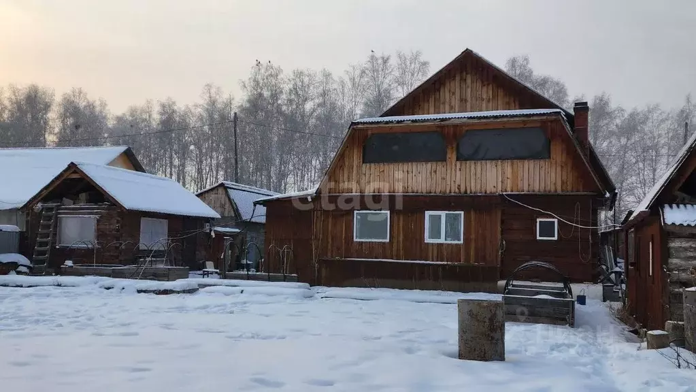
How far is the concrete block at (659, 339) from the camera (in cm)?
791.4
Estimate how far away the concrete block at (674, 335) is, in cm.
803.1
